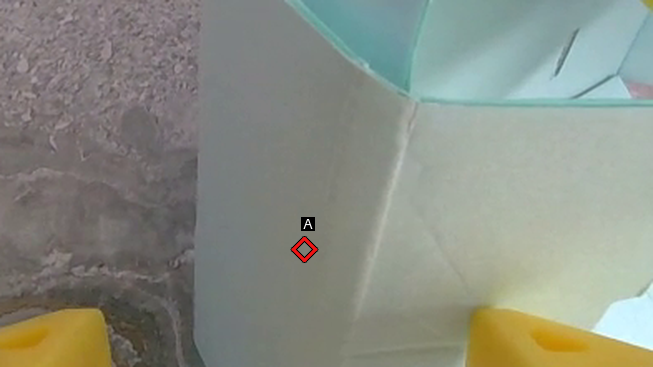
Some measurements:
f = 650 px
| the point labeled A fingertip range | 1.5 centimeters. |
